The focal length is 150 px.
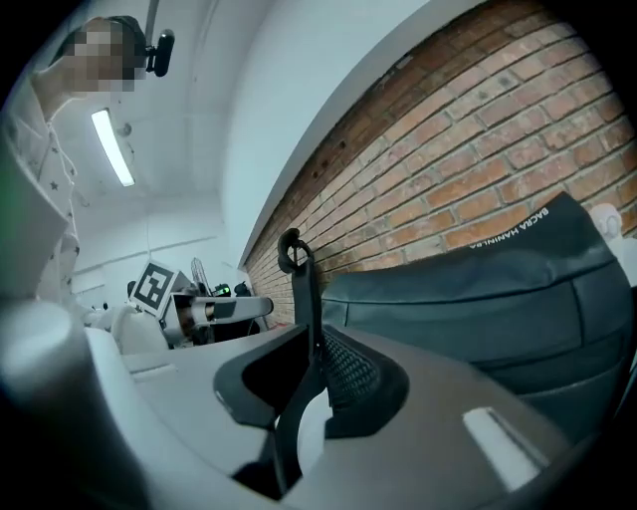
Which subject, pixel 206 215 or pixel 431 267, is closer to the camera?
pixel 431 267

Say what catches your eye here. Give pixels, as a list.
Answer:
- bag (479, 289)

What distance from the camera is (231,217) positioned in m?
1.77

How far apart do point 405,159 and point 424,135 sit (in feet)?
0.28

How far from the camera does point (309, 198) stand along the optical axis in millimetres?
721

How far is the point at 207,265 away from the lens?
7.256 feet

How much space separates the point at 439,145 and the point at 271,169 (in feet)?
2.28

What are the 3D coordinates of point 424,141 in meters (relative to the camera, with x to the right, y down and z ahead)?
(0.282, -0.293, 0.296)

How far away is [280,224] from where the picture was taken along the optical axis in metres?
1.03

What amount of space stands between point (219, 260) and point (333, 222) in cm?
246.1

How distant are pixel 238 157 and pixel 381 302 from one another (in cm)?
151.9

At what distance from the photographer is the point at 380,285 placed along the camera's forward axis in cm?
15.0

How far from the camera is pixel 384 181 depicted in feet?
1.38

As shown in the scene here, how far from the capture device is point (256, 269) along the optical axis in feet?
6.10

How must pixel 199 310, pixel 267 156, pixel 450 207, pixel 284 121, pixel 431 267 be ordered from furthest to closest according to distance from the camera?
pixel 267 156 → pixel 284 121 → pixel 450 207 → pixel 199 310 → pixel 431 267

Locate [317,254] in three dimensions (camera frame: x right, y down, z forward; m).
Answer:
(-0.007, 0.011, 0.775)

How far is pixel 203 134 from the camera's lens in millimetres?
1408

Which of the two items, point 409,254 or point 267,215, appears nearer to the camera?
point 409,254
